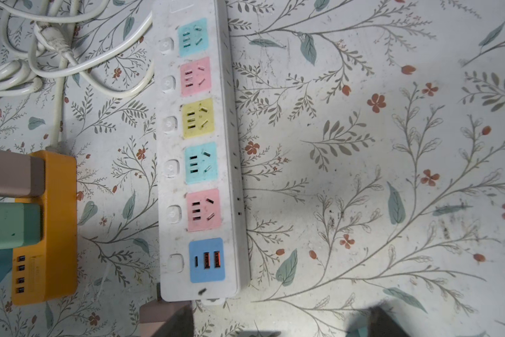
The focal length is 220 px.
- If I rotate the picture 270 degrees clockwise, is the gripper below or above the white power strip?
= above
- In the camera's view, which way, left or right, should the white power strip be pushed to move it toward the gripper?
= right
